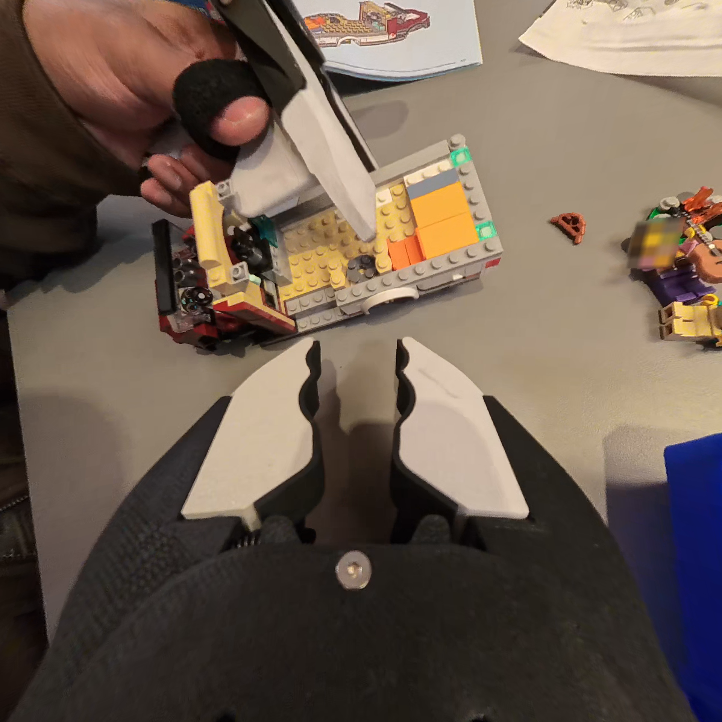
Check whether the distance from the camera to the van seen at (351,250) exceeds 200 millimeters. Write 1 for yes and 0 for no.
0
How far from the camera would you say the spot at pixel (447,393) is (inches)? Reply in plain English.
The spot at pixel (447,393) sits 3.7 inches from the camera.
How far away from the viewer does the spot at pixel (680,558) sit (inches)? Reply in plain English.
The spot at pixel (680,558) is at a depth of 3.8 inches.
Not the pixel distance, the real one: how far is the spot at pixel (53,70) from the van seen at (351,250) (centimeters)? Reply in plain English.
The distance of the spot at pixel (53,70) from the van seen at (351,250) is about 15.5 centimeters.
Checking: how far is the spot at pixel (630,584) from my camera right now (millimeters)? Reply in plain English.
The estimated depth of the spot at pixel (630,584) from the camera is 52 millimeters.
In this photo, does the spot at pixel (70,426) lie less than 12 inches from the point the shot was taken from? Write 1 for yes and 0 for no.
1
